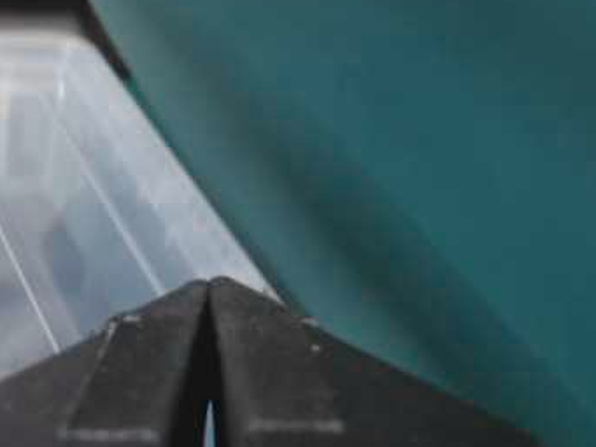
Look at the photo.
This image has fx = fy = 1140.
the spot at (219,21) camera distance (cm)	78.9
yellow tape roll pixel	Not in frame
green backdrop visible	Yes
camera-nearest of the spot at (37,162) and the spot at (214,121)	spot at (37,162)
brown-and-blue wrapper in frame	No
